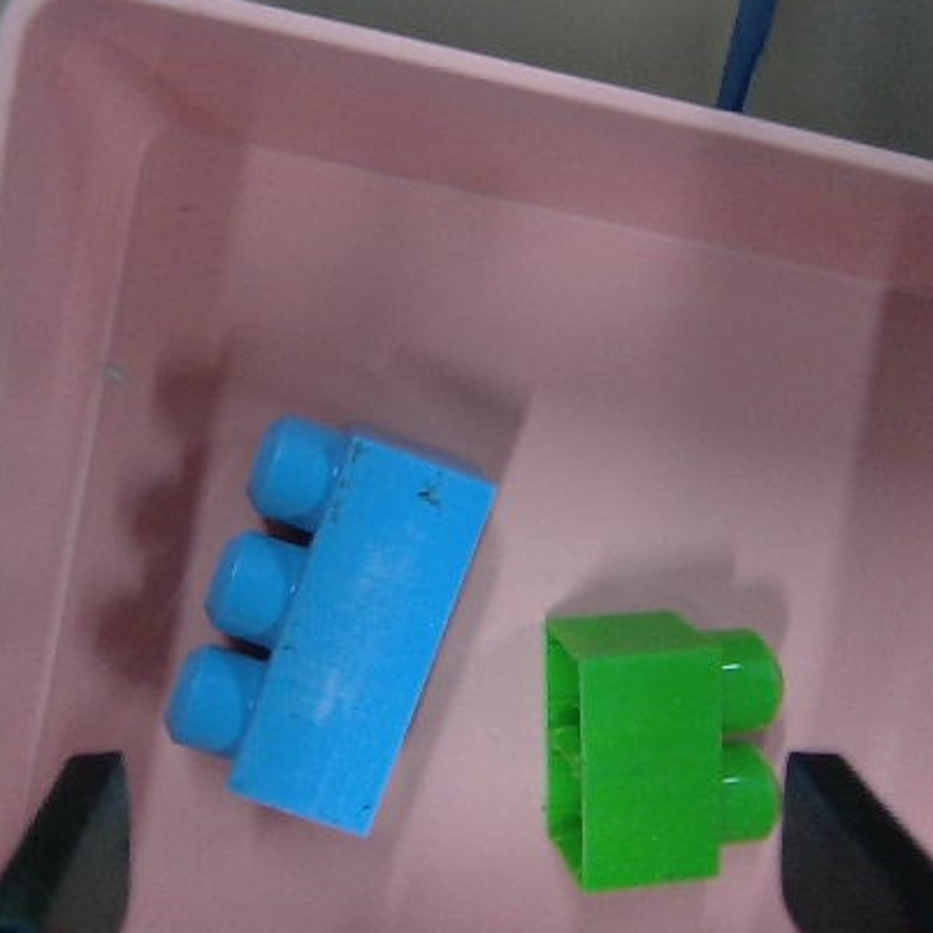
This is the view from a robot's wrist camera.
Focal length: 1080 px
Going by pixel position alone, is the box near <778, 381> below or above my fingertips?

In the image, the box near <778, 381> is above the fingertips.

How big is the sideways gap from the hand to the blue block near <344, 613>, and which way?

Around 2.2 cm to the left.

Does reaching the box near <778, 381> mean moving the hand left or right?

For the box near <778, 381>, it's right.

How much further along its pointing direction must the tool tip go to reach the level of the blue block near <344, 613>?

Around 11.6 cm forward.

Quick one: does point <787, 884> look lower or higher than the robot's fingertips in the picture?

In the picture, point <787, 884> appears lower than the robot's fingertips.

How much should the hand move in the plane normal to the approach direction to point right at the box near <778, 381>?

Move the gripper 10.5 cm to the right and 3.9 cm up.

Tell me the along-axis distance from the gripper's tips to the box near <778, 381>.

16.5 cm.

